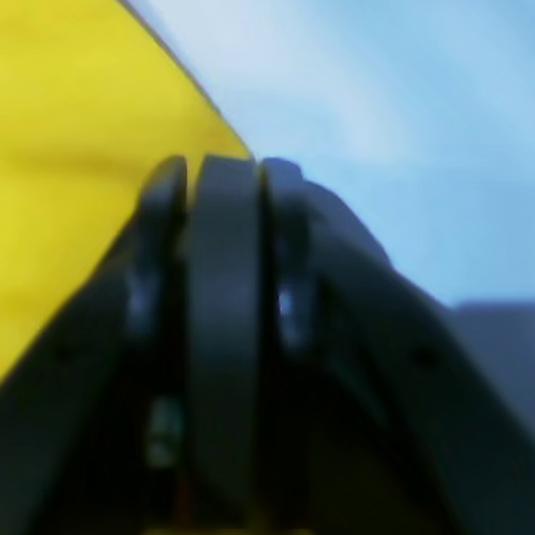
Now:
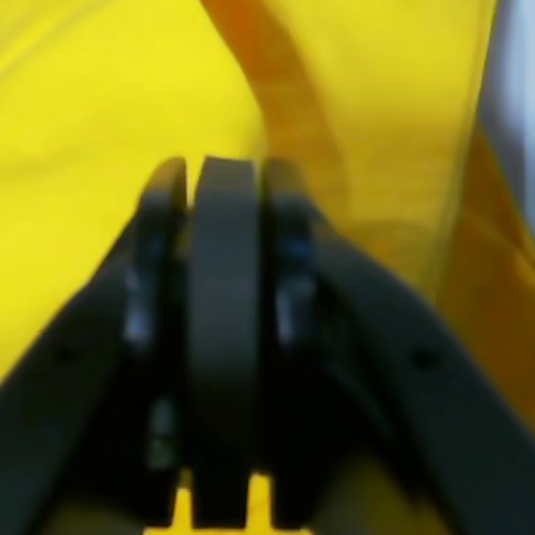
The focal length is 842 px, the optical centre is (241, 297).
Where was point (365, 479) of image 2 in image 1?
on the gripper
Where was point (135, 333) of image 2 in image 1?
on the gripper
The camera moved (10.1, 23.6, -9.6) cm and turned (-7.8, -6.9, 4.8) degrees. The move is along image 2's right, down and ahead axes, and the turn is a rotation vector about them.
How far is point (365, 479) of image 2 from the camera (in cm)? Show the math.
In image 1: it moves with the camera, so can't triangulate
Depth by eye ≈ 8.1 cm
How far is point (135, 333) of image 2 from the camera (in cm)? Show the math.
In image 1: it moves with the camera, so can't triangulate
Depth by eye ≈ 8.6 cm
